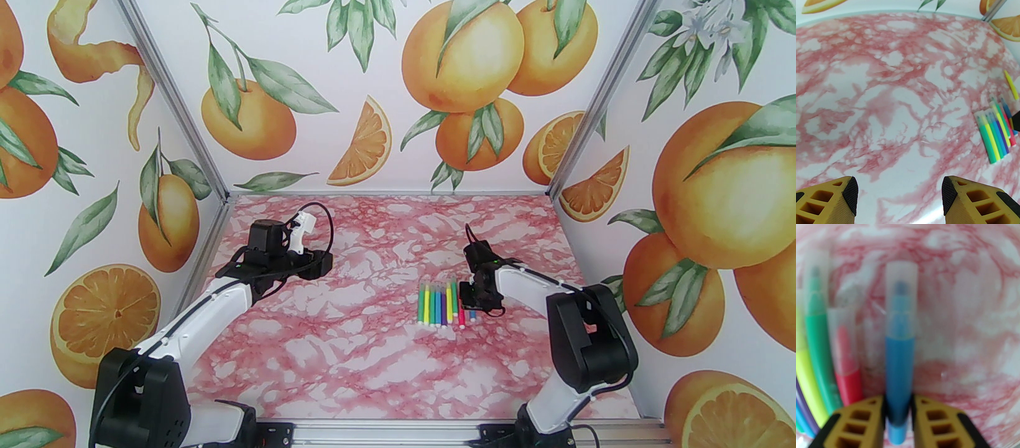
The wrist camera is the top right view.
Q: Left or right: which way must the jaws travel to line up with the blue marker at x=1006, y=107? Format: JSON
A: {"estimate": "right"}
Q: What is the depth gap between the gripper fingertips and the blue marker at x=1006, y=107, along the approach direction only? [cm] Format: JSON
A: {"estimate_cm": 26.1}
